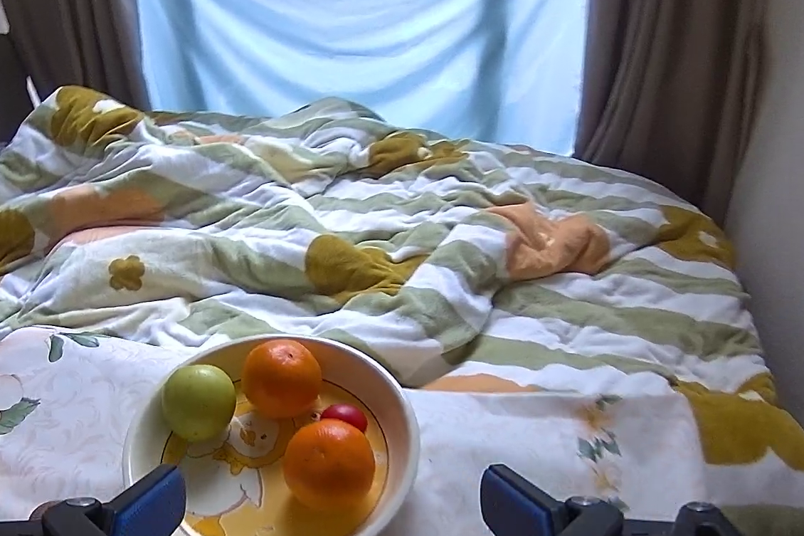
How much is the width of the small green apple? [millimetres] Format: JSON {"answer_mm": 52}
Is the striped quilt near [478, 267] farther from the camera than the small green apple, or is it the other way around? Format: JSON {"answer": "striped quilt"}
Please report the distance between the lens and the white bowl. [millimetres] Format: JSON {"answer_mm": 396}
